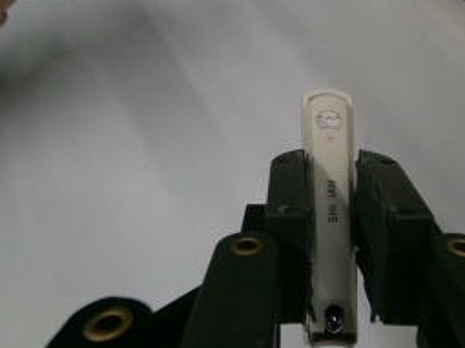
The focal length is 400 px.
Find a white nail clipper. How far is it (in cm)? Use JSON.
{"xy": [327, 104], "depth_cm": 9.3}
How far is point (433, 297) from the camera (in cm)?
6.8
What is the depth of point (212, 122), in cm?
23.7
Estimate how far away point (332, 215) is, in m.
0.090
